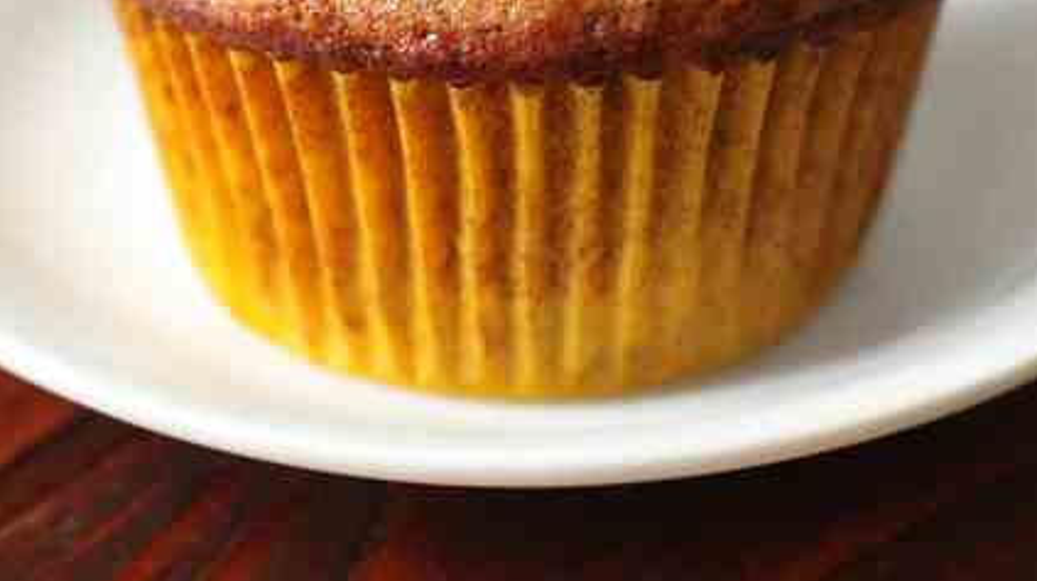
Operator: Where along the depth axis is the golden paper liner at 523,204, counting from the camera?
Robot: The distance between the camera and the golden paper liner at 523,204 comes out to 12.4 inches.
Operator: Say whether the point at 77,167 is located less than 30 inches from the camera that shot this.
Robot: yep
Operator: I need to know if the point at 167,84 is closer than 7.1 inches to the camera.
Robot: nope
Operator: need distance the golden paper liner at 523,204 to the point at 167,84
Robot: The actual distance between the golden paper liner at 523,204 and the point at 167,84 is close to 1.3 inches.
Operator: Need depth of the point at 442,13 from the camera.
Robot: The point at 442,13 is at a depth of 11.9 inches.
